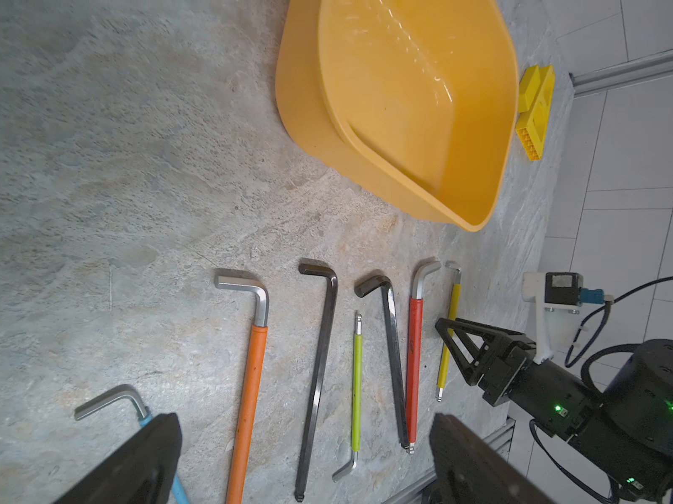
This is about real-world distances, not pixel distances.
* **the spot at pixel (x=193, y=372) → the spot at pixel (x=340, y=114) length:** 0.17 m.
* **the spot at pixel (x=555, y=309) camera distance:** 0.34 m.
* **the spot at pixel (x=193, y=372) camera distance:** 0.17 m.
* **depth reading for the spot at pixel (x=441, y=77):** 0.31 m.
